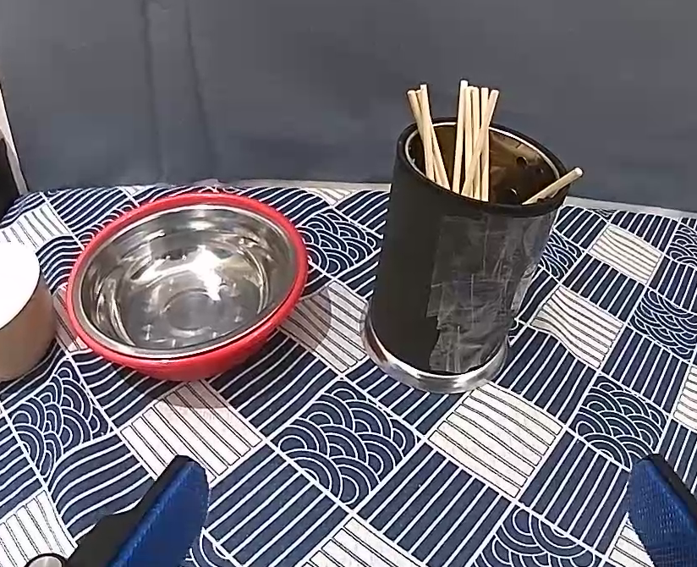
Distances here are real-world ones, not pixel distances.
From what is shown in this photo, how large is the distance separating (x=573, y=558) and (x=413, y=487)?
0.117 meters

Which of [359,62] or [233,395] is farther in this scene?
[359,62]

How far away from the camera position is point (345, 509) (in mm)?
300

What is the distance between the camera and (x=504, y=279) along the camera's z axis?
11.92 inches

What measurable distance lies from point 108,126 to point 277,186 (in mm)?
193

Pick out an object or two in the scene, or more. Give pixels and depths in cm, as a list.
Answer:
- chopsticks (460,140): 33.5 cm
- desk (418,525): 29.3 cm
- holder (469,271): 29.3 cm
- bowl (189,288): 40.1 cm

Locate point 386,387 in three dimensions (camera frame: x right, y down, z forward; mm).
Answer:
(27, 74, 368)

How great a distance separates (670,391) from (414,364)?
230mm

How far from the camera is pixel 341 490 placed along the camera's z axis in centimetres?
30.9

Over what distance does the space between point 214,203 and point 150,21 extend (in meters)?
0.186

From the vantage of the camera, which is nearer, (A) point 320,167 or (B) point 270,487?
(B) point 270,487

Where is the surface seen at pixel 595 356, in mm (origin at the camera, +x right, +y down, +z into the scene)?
(208, 61, 400)

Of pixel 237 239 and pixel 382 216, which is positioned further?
pixel 382 216

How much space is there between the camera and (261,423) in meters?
0.340

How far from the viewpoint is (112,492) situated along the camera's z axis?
29.0cm

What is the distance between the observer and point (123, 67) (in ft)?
1.423

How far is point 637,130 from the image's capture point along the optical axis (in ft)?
1.604

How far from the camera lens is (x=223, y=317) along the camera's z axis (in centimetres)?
38.7
